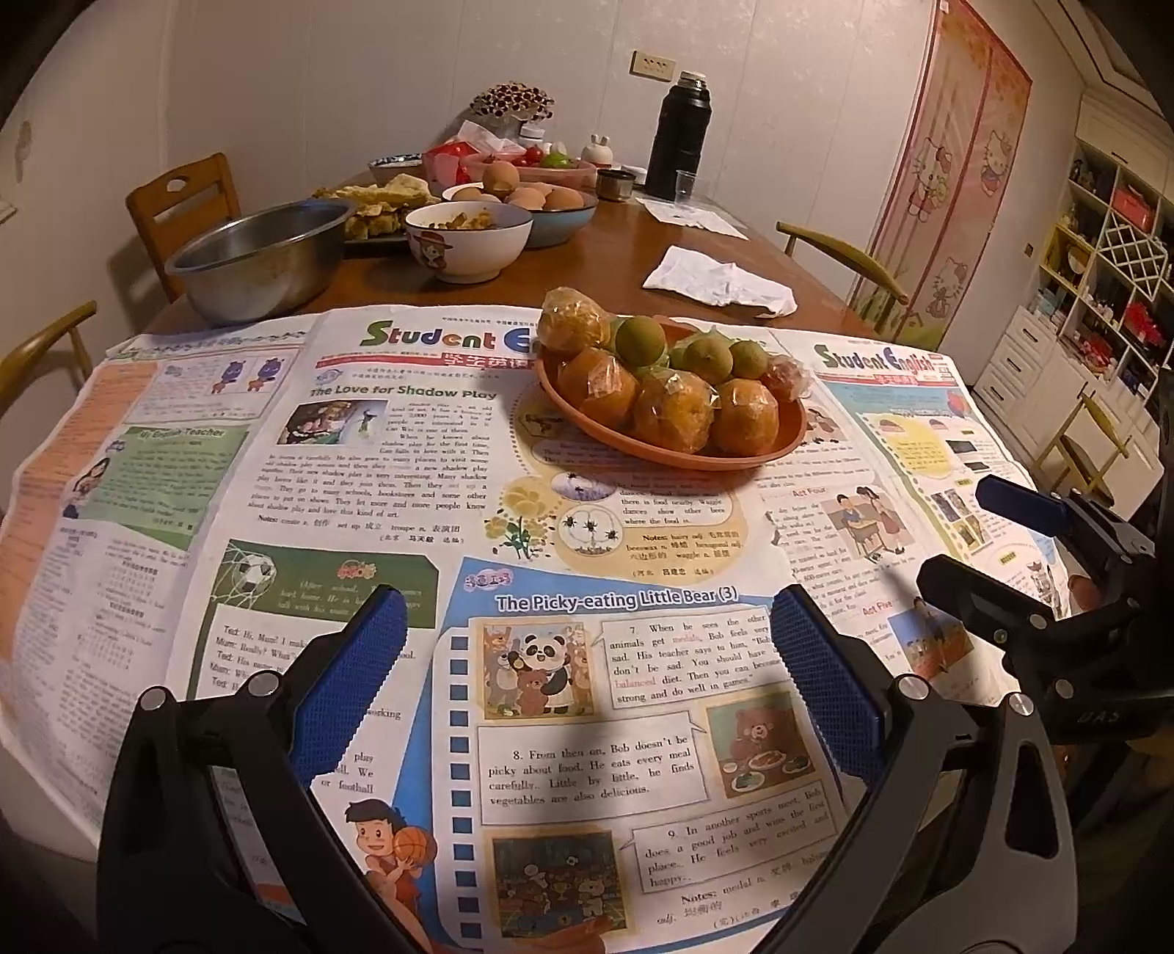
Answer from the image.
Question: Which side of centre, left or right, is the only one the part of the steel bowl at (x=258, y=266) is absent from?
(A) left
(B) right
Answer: B

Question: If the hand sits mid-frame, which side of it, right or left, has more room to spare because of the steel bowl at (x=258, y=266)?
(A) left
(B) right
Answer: B

